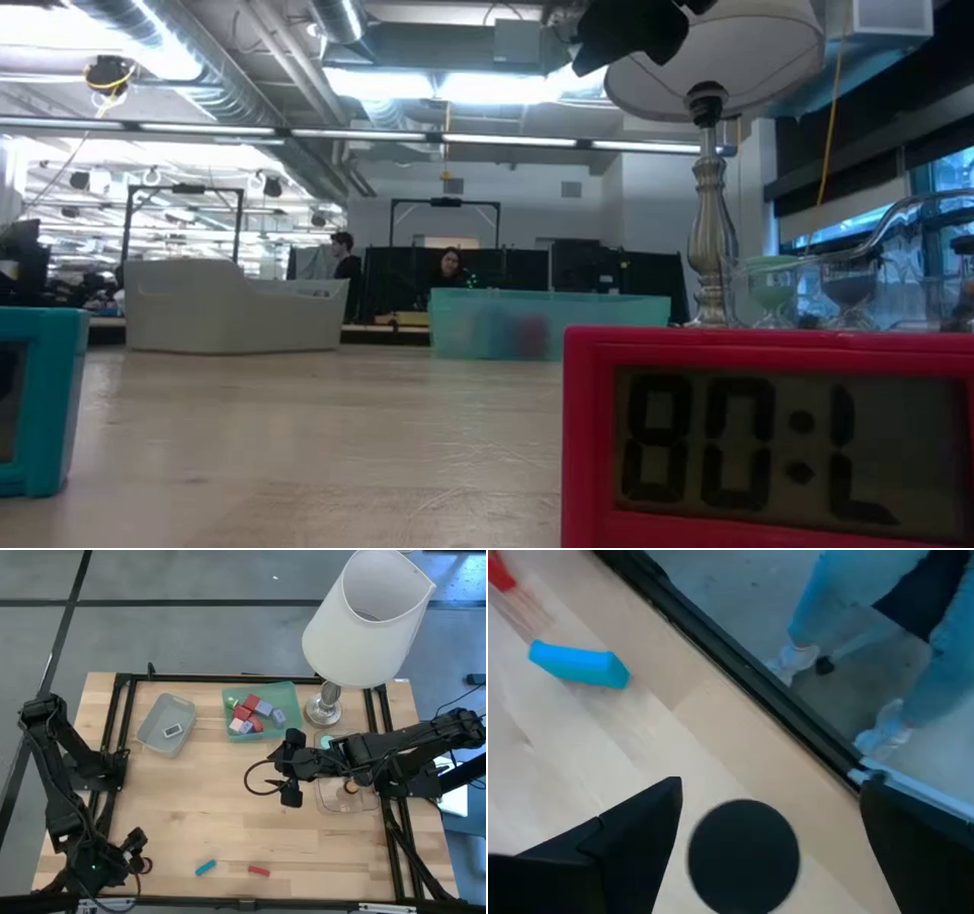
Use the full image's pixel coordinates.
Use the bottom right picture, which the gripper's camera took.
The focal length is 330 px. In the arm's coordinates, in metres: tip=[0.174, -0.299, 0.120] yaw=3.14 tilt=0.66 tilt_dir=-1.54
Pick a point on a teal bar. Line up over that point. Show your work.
Teal bar: pixel (578, 662)
Going straight down, the gripper lands at: (766, 801)
Gap right in the image: about -0.125 m
Gap up in the image: about 0.104 m
Image right, in the arm's axes = (cos(yaw), sin(yaw)) = (cos(3.14), sin(3.14)) = (-1.000, 0.002)
Image up, in the arm's axes = (-sin(yaw), cos(yaw)) = (-0.002, -1.000)
Move = gap right * image right + gap up * image up = -0.125 * (-1.000, 0.002) + 0.104 * (-0.002, -1.000) = (0.125, -0.104) m
Goal = tip + move = (0.174, -0.299) + (0.125, -0.104) = (0.299, -0.403) m
Length of the move = sqrt(0.125^2 + (-0.104)^2) = 0.163 m
Lined up already (within 0.02 m)? 0.163 >= 0.02, so no
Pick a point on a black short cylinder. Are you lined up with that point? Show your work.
Black short cylinder: pixel (743, 855)
Going straight down, the gripper lands at: (766, 801)
Gap right in the image: about -0.009 m
Gap up in the image: about -0.022 m
Image right, in the arm's axes = (cos(yaw), sin(yaw)) = (cos(3.14), sin(3.14)) = (-1.000, 0.002)
Image up, in the arm's axes = (-sin(yaw), cos(yaw)) = (-0.002, -1.000)
Move = gap right * image right + gap up * image up = -0.009 * (-1.000, 0.002) + (-0.022) * (-0.002, -1.000) = (0.009, 0.022) m
Goal = tip + move = (0.174, -0.299) + (0.009, 0.022) = (0.183, -0.277) m
Length of the move = sqrt(0.009^2 + 0.022^2) = 0.024 m
Lined up (within 0.02 m)? 0.024 >= 0.02, so no
